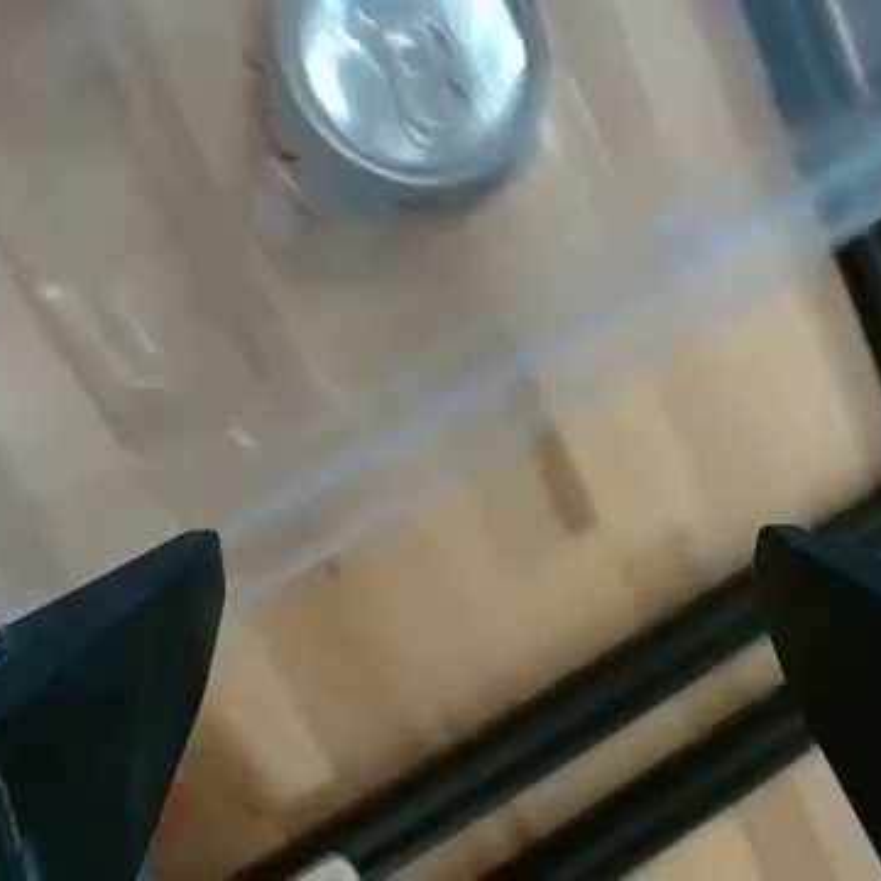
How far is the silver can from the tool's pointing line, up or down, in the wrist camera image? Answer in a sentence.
The gripper's vertical error to the silver can, expressed in its own frame, is 3.0 inches up.

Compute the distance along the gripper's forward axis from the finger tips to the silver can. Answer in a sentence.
The axial distance from the jaws to the silver can is 8.2 inches.

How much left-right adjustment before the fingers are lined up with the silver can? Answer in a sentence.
The lateral shift required before the jaws line up with the silver can is 0.8 inches left.

